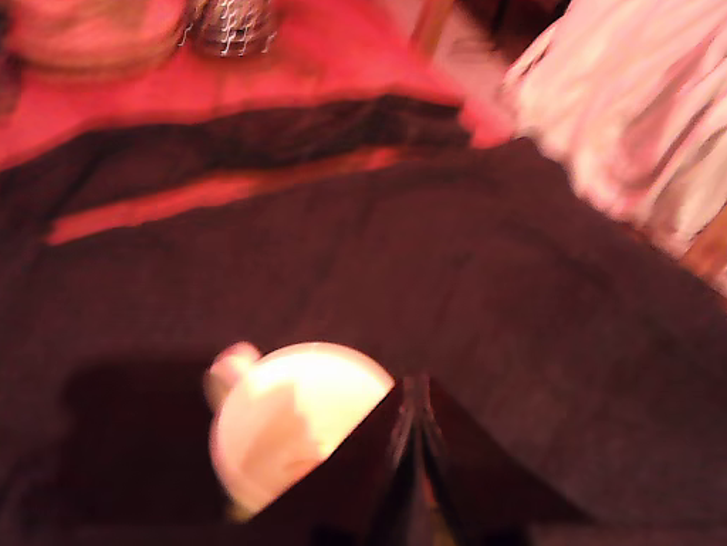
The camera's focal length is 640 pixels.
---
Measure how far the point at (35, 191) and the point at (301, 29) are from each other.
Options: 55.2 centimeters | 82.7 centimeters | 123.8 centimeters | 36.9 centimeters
36.9 centimeters
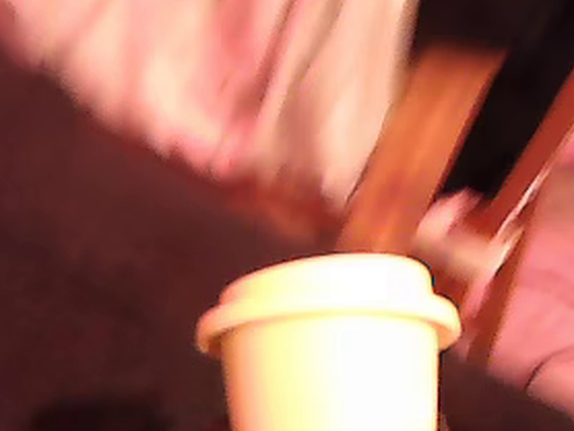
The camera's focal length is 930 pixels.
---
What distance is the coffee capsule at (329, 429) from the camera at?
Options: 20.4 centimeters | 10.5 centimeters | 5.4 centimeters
10.5 centimeters
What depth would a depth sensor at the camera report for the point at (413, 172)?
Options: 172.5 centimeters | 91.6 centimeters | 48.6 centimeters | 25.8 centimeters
48.6 centimeters
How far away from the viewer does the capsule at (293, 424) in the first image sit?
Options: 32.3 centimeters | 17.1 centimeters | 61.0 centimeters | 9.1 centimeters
32.3 centimeters
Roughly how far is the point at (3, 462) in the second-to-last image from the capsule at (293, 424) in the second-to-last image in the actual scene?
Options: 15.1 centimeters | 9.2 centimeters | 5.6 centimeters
15.1 centimeters
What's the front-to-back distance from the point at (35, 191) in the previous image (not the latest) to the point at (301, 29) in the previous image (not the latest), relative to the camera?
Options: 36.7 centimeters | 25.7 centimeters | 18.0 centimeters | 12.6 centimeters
25.7 centimeters
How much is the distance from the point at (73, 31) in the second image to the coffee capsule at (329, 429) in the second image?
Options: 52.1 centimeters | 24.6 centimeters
52.1 centimeters
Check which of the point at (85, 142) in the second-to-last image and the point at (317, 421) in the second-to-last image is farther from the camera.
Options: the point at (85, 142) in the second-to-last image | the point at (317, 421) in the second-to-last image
the point at (85, 142) in the second-to-last image
